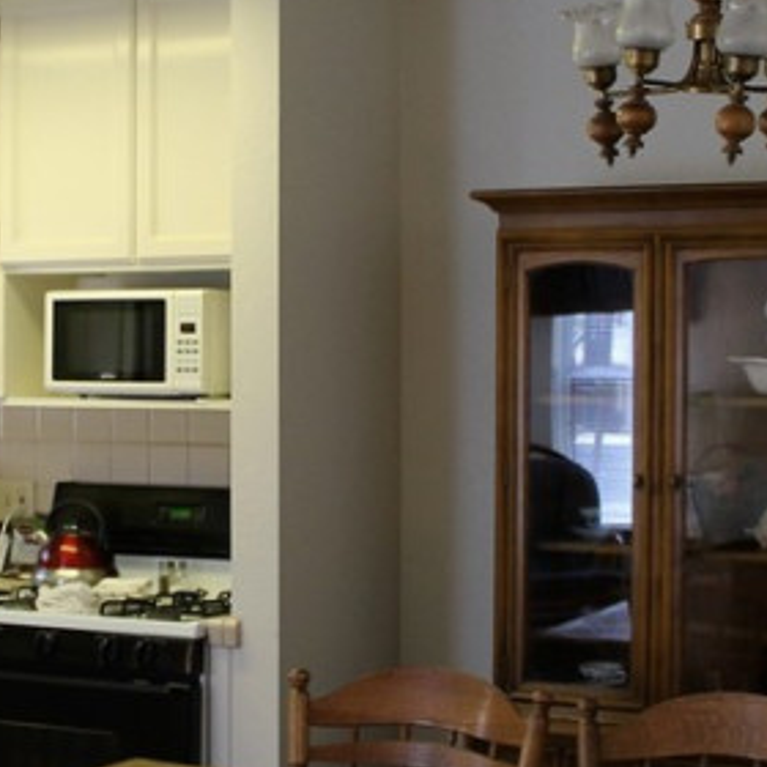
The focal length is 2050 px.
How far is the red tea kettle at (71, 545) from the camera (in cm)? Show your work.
Endpoints: (76, 497), (76, 577)
Physical size ≈ 19.4 cm
Size in pixels = 577 - 497 = 80 px
Distance = focal length × physical size / size in pixels = 2050 × 19.4 / 80 = 497.1 cm
